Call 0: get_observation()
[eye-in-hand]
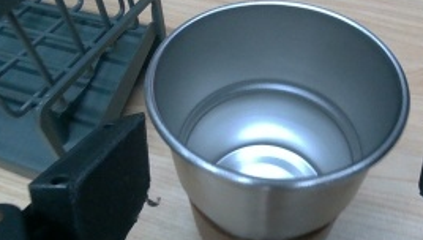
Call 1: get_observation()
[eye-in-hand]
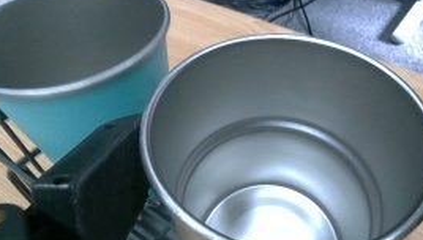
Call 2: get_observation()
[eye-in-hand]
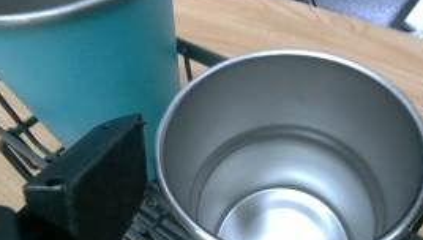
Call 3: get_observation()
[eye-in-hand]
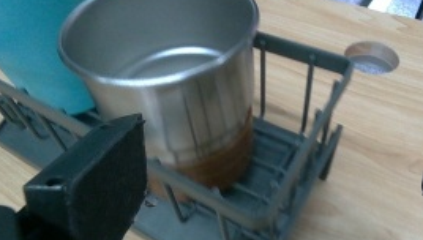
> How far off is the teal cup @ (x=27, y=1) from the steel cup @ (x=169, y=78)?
about 9.5 cm
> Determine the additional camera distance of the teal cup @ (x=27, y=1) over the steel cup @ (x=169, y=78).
about 5.0 cm
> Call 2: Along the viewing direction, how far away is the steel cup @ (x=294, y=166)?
about 14.3 cm
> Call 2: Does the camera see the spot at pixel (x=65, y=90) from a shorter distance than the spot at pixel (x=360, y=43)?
yes
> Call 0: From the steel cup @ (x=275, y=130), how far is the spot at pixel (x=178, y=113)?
about 5.0 cm
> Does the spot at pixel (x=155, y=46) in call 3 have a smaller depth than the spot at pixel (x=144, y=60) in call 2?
no
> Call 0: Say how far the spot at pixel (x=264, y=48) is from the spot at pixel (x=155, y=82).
about 5.8 cm
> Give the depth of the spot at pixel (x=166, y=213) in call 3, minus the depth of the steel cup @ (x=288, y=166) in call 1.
6.4 cm
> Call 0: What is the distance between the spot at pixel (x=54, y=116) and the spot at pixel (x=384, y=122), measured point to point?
about 14.2 cm
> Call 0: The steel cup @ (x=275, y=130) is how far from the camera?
about 15.5 cm
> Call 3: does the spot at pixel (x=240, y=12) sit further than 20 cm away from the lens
no
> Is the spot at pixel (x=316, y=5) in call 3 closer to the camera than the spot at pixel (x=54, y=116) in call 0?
no
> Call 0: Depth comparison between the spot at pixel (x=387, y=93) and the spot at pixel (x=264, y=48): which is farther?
the spot at pixel (x=264, y=48)
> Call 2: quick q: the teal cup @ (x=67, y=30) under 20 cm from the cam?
yes
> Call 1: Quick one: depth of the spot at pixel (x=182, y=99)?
about 10.4 cm
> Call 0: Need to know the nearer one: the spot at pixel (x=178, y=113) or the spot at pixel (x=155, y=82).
the spot at pixel (x=155, y=82)
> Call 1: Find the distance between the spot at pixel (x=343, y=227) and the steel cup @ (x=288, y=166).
about 3.2 cm
